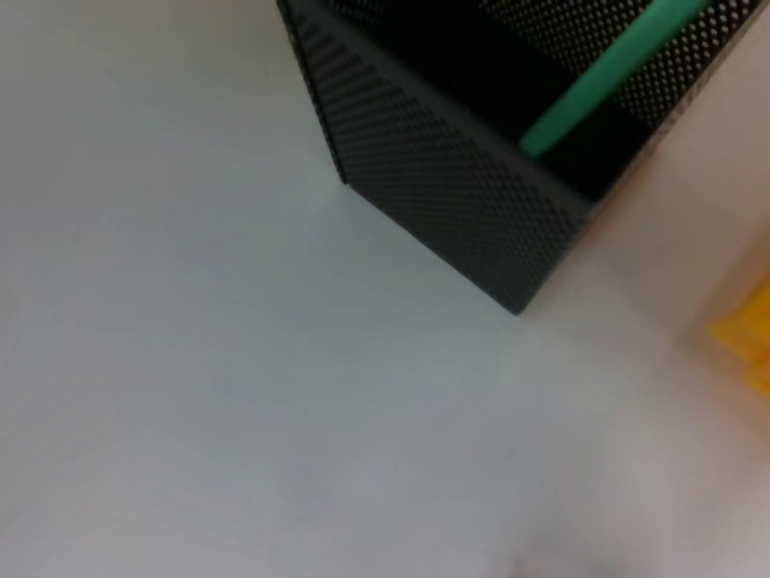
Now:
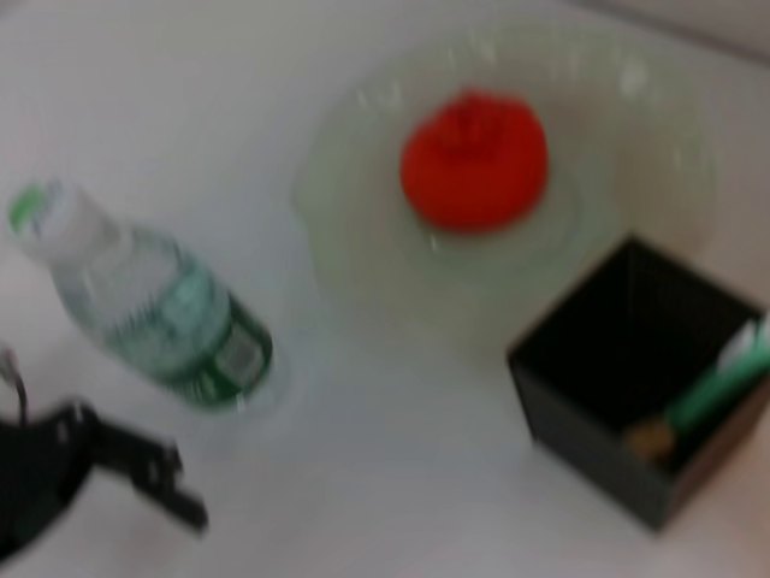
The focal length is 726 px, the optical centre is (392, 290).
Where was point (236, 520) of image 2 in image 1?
out of view
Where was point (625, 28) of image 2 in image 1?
out of view
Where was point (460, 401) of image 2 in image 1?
[213, 73]
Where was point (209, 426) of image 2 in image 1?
out of view
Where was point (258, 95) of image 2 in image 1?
out of view
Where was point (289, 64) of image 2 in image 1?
out of view
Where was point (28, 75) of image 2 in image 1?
out of view
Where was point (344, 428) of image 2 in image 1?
[19, 122]
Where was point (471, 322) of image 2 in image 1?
out of view
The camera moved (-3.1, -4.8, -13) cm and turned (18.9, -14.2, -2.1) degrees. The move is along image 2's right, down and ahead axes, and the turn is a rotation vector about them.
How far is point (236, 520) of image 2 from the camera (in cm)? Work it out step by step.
Same point in image 1: out of view, so can't triangulate
Estimated depth ≈ 38.5 cm
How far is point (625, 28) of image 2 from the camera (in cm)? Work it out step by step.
Same point in image 1: out of view, so can't triangulate
Estimated depth ≈ 50.2 cm
